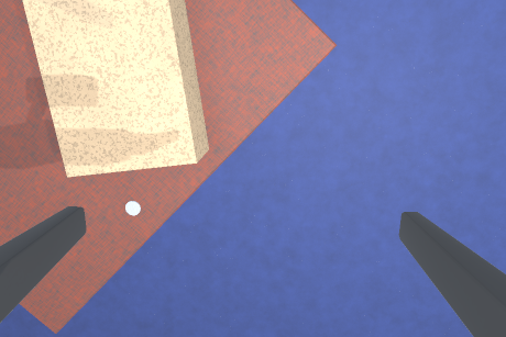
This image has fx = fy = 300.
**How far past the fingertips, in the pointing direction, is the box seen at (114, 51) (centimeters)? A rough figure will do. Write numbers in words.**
twenty-six centimetres

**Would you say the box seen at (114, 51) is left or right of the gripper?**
left

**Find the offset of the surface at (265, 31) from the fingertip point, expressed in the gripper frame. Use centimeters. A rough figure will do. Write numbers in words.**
right by one centimetre, then up by nine centimetres, then forward by thirty-one centimetres

